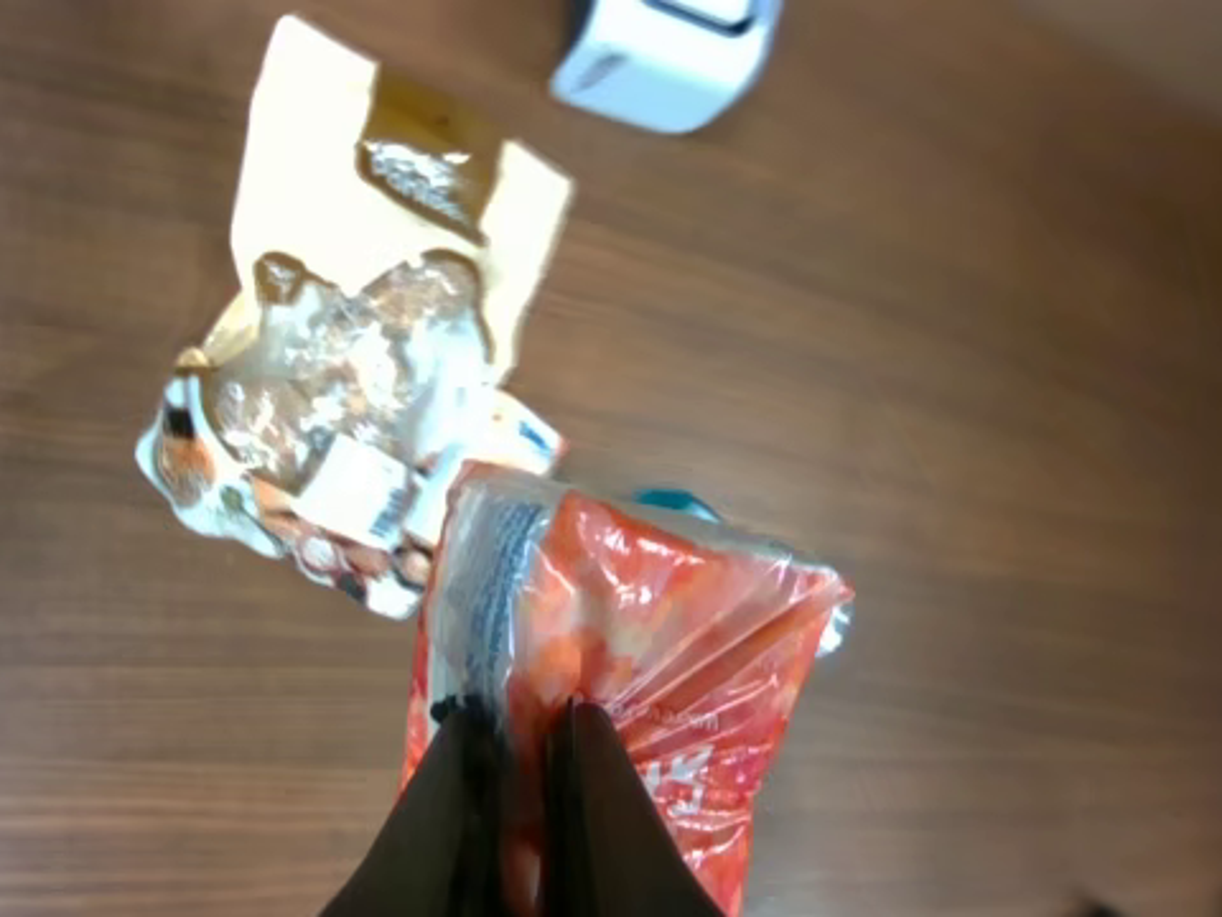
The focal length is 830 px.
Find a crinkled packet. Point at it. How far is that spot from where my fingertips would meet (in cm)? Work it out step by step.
Where the fingertips would meet: pixel (523, 753), depth: about 9.5 cm
Crinkled packet: pixel (334, 403), depth: about 34.2 cm
Ahead = object depth - fingertip depth = 34.2 - 9.5 = 24.7 cm
Right of the fingertips: about -8.1 cm
Down from the fingertips: about -5.7 cm
Distance = sqrt(ahead^2 + right^2 + down^2) = sqrt(24.7^2 + (-8.1)^2 + (-5.7)^2) = 26.6 cm
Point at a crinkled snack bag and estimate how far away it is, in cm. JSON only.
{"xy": [650, 612], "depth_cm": 9.9}
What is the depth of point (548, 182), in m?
0.409
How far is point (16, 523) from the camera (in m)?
0.320
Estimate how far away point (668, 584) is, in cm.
10.0
